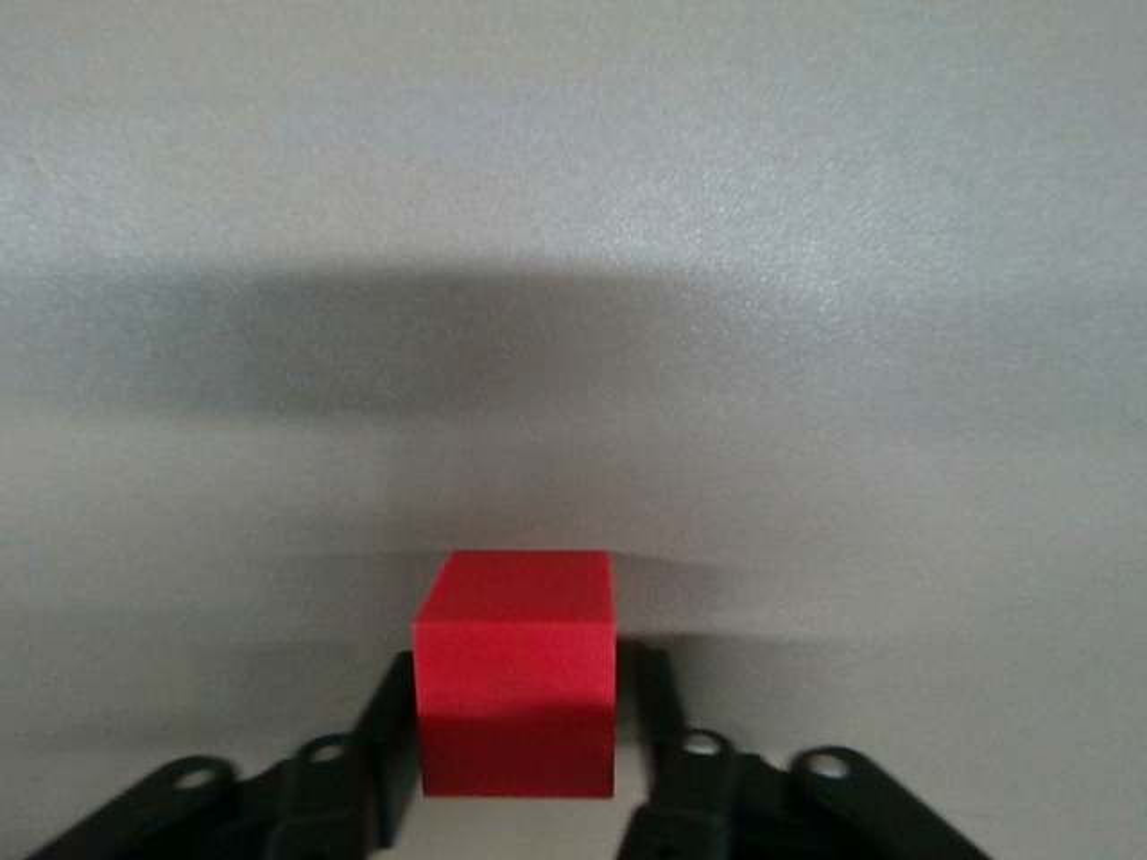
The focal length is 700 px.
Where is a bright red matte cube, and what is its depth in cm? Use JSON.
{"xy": [515, 627], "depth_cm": 11.9}
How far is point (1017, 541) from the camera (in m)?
0.145
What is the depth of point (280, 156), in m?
0.132
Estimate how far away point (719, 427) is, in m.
0.141
